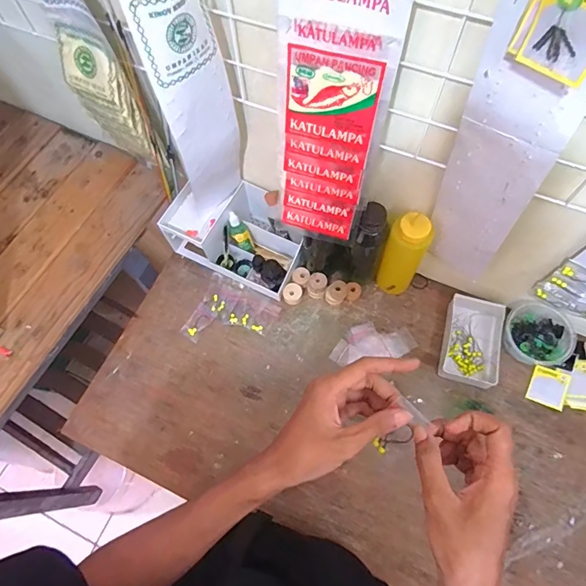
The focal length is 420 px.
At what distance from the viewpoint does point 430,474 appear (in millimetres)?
331

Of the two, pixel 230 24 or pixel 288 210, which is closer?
pixel 230 24

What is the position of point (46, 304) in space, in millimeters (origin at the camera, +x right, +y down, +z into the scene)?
(-394, 18, 674)

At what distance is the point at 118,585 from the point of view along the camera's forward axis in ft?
1.200

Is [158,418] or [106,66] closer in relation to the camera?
[106,66]

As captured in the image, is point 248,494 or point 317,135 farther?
point 317,135

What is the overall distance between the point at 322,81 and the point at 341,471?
0.536 metres

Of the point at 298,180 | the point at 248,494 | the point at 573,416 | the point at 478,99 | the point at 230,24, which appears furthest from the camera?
the point at 573,416

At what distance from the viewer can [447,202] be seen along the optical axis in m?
0.558

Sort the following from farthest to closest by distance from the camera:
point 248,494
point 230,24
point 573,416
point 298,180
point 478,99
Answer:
1. point 573,416
2. point 298,180
3. point 230,24
4. point 478,99
5. point 248,494

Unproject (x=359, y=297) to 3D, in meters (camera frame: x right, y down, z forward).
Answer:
(0.117, 0.008, 0.743)

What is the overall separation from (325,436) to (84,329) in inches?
51.28

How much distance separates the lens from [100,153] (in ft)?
2.618

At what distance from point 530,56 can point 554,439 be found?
566 mm

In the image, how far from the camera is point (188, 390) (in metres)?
0.692

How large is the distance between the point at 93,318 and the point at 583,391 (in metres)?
1.394

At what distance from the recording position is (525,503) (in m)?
0.620

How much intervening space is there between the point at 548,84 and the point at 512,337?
42.2cm

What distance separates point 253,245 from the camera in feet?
2.547

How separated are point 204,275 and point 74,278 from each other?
21.5cm

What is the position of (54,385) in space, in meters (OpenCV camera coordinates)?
(-0.805, 0.312, 1.426)

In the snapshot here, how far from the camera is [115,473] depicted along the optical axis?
3.603 ft

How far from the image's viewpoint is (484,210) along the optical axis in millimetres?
518
